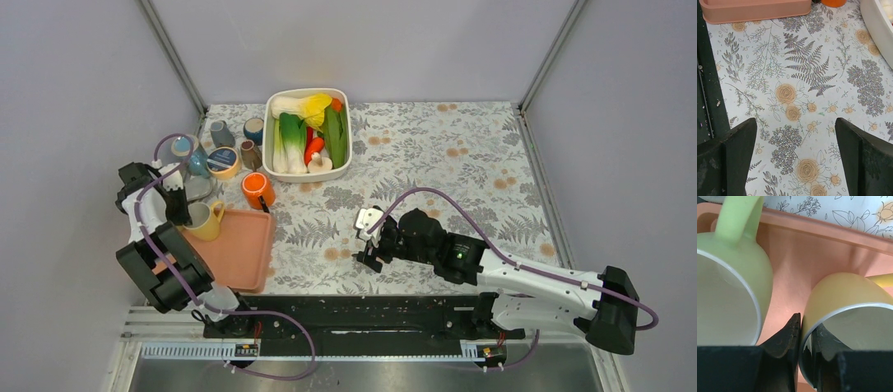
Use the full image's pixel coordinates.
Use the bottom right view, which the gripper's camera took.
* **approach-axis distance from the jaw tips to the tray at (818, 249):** 3.1 inches
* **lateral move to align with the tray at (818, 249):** right 0.5 inches
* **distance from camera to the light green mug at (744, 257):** 4.1 inches
